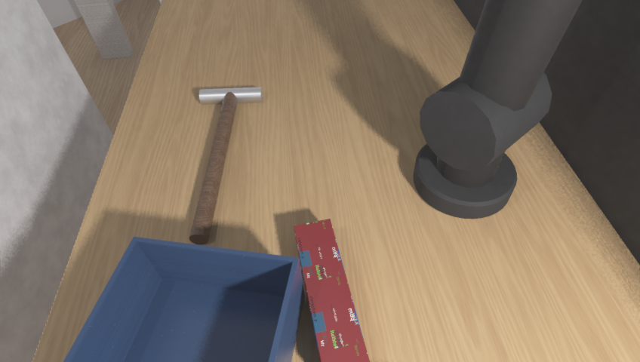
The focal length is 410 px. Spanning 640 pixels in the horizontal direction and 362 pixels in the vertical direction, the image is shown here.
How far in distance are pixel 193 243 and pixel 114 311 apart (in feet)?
0.45

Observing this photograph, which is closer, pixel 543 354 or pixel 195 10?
pixel 543 354

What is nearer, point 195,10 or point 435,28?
point 435,28

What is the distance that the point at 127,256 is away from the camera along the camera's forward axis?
0.43m

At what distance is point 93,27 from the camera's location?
224.7 centimetres

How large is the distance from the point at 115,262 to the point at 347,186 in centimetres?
32.8

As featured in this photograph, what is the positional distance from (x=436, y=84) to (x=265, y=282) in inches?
19.68

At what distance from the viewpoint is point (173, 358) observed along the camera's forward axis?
1.446 feet

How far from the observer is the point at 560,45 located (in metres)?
0.60

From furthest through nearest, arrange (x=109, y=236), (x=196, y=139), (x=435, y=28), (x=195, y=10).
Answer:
(x=195, y=10) → (x=435, y=28) → (x=196, y=139) → (x=109, y=236)

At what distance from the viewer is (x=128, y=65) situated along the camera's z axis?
7.692 ft

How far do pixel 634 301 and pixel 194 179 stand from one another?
1.933ft

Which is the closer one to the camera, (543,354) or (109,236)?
(543,354)

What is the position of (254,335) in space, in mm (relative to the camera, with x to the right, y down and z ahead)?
(-73, 173, 454)

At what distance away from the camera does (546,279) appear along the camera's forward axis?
487mm

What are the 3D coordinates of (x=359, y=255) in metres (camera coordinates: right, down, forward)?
(0.051, 0.095, 0.520)

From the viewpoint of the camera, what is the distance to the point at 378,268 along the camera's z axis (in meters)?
0.51

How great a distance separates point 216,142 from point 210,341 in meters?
0.30

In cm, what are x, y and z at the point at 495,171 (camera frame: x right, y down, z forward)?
(22.9, -1.2, 53.1)

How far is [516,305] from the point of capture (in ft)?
1.53

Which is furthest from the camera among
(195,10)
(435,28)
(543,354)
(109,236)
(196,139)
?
(195,10)

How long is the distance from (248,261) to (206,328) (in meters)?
0.10

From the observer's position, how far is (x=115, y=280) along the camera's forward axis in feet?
1.36
